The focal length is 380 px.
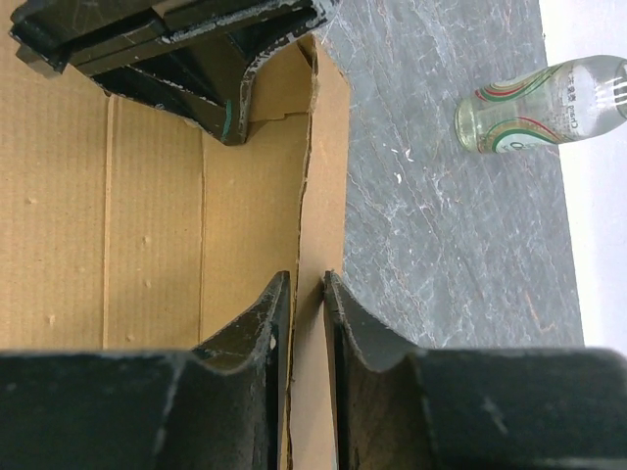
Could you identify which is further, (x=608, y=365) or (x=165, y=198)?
(x=165, y=198)

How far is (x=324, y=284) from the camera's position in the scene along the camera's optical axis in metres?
0.144

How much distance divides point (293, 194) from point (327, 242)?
0.132ft

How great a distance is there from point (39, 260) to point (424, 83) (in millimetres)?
320

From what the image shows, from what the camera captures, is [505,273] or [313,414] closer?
[313,414]

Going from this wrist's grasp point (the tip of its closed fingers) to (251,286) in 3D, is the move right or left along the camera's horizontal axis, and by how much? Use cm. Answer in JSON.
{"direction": "left", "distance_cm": 2.9}

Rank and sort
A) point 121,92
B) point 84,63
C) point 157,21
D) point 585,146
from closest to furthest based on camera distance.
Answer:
point 157,21
point 84,63
point 121,92
point 585,146

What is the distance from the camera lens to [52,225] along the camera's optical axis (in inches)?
6.62

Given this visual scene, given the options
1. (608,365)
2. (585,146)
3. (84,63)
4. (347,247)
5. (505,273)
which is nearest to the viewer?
(608,365)

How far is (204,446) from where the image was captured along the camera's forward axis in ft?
0.144

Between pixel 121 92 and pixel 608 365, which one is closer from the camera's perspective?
pixel 608 365

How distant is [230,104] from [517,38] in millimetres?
446

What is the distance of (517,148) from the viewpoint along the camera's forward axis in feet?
1.135

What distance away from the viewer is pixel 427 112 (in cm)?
34.7

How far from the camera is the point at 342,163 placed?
165 mm

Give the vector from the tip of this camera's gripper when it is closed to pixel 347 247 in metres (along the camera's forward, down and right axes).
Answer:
(0.140, -0.009, 0.029)

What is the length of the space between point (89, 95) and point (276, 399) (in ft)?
0.530

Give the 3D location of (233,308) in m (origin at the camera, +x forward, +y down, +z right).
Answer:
(0.205, 0.039, -0.042)

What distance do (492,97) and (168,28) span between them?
0.313m

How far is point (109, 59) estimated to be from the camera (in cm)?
12.2

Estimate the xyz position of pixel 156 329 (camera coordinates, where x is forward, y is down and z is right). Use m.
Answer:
(0.200, 0.049, -0.081)

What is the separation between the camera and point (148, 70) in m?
0.138

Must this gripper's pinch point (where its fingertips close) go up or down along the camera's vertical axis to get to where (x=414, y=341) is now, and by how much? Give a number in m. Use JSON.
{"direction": "down", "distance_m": 0.076}

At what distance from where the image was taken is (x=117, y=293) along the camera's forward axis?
0.610 ft

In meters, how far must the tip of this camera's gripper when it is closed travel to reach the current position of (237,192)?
0.073

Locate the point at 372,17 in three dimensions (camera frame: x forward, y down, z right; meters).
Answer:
(0.302, -0.174, 0.048)

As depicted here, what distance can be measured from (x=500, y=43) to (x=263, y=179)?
0.385 metres
